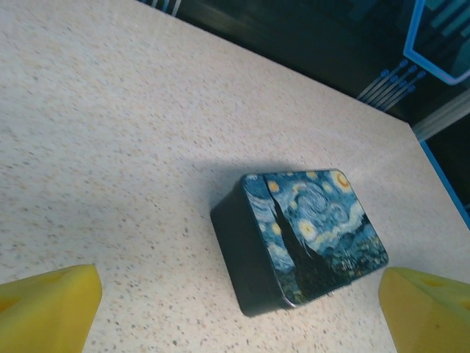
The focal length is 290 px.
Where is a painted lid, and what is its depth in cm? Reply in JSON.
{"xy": [324, 244], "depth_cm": 28.9}
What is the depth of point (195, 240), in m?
0.30
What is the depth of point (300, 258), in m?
0.26
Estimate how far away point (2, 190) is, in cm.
24.0
